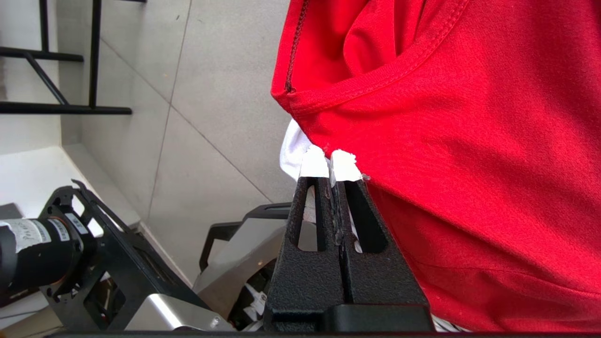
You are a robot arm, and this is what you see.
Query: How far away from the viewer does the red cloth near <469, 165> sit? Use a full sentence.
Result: From the lens, the red cloth near <469, 165> is about 13.4 centimetres away.
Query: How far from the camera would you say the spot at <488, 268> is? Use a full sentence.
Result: In this image, the depth of the spot at <488, 268> is roughly 13.9 centimetres.
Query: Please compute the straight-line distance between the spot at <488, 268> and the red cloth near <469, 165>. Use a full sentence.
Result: Measured point to point, the spot at <488, 268> and the red cloth near <469, 165> are 4.9 centimetres apart.
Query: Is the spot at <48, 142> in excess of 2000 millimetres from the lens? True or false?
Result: False.
